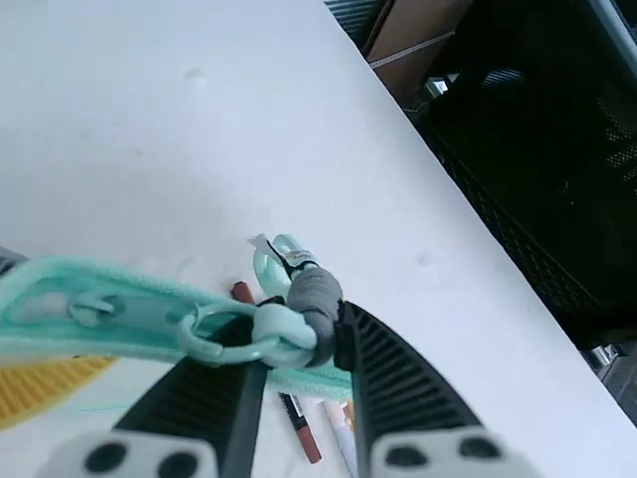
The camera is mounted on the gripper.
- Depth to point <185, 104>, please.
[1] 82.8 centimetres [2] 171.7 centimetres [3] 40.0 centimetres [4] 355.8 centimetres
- [3]
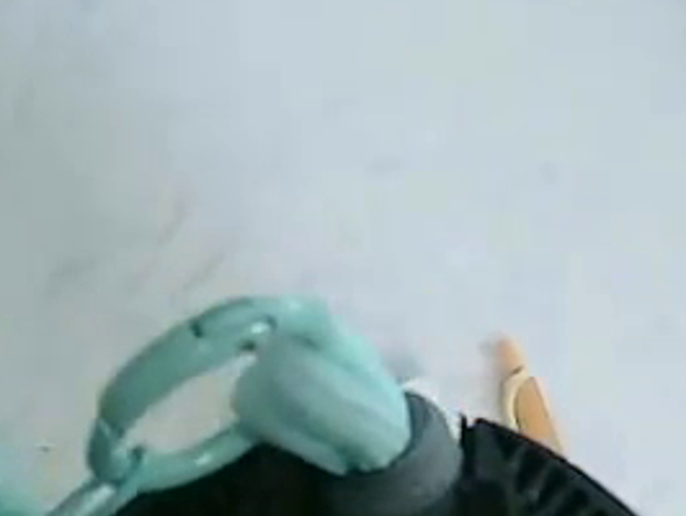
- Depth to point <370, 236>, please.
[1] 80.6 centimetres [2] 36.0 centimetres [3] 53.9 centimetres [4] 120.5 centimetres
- [2]
